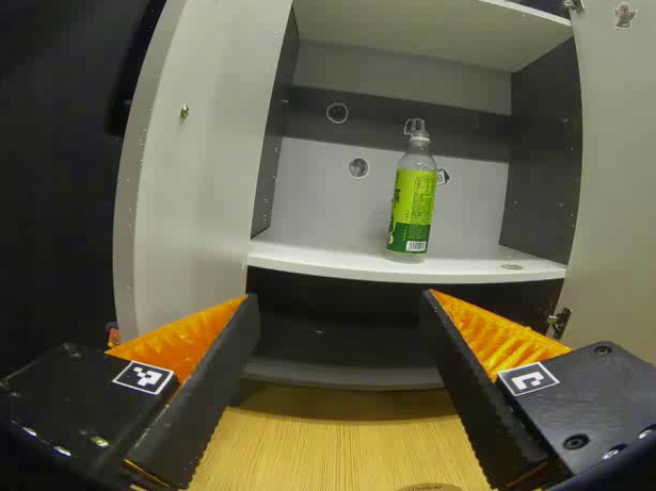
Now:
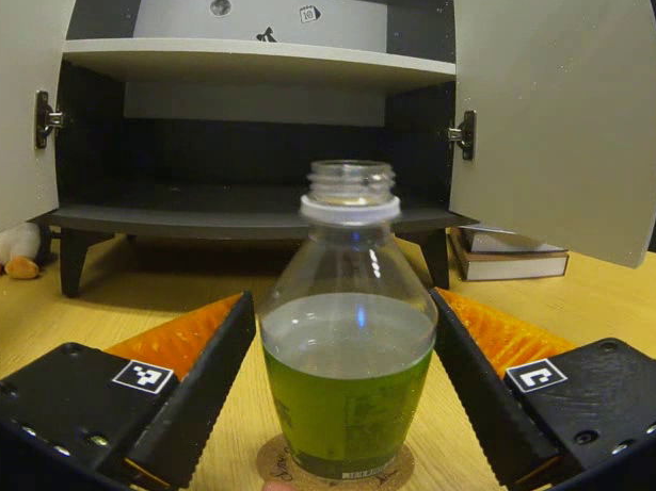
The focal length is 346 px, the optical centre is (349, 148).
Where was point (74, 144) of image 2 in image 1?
hidden
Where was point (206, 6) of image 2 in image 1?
[345, 167]
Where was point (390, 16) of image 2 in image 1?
[511, 178]
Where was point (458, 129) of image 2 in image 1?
[555, 316]
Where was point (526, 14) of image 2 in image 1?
[628, 253]
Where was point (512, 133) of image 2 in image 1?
[591, 333]
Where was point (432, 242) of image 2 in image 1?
hidden
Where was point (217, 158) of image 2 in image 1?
[349, 301]
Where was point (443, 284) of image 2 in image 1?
hidden
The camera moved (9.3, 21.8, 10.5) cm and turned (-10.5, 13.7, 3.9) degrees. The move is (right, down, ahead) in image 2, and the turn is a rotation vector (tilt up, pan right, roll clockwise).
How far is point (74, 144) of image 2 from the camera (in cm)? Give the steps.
In image 1: hidden, so can't triangulate
Depth by eye ≈ 31.4 cm
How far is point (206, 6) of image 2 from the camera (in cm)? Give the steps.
In image 1: (345, 167)
Lens distortion: too large to triangulate
Depth by eye ≈ 55.4 cm
